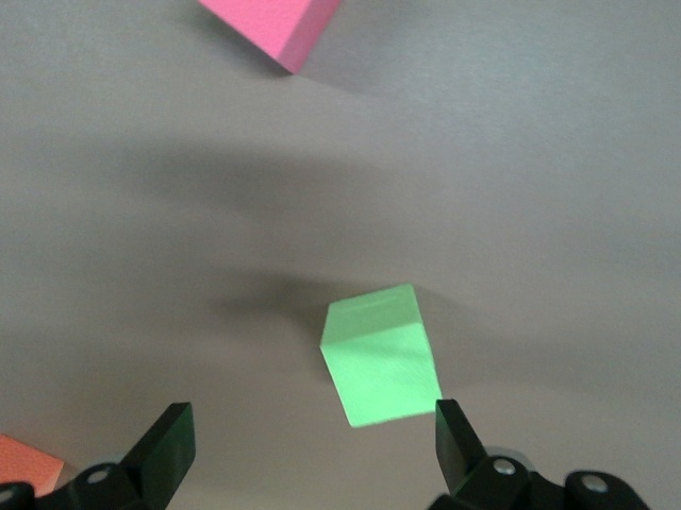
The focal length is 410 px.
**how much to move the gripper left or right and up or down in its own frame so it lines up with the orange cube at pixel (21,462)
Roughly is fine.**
26cm to the left / 13cm down

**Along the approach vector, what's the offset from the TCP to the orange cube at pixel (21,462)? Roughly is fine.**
17cm

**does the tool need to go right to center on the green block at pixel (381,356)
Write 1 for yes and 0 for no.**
1

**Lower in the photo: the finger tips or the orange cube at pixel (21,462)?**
the orange cube at pixel (21,462)

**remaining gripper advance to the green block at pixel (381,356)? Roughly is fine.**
6cm

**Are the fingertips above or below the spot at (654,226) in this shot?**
below

